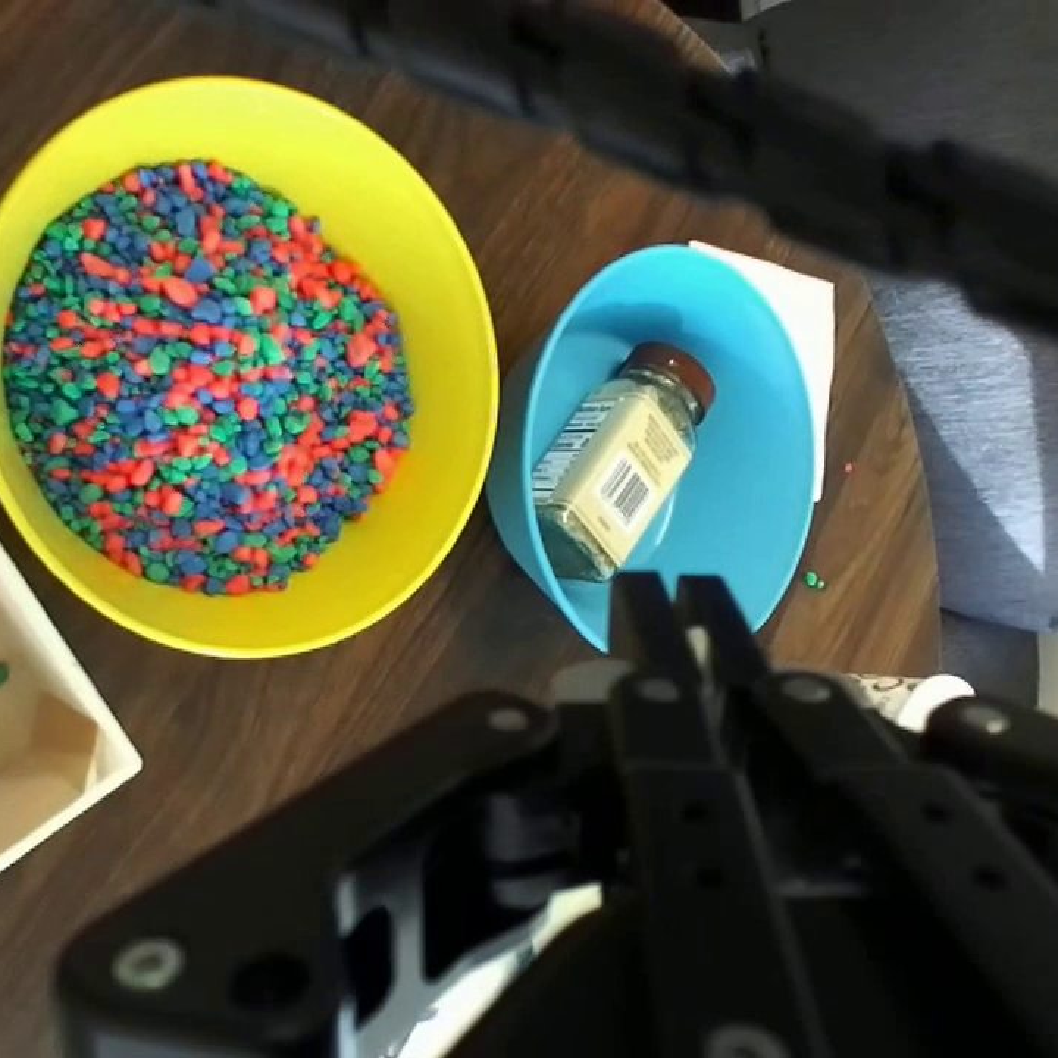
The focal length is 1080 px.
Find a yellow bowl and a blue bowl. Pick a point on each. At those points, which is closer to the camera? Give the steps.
Yellow bowl: pixel (450, 353), depth ≈ 38.8 cm
Blue bowl: pixel (756, 485), depth ≈ 50.4 cm
Compare the depths: 38.8 < 50.4
Closer: yellow bowl
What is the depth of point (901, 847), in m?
0.09
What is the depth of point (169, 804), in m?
0.39
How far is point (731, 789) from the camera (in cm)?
10.1
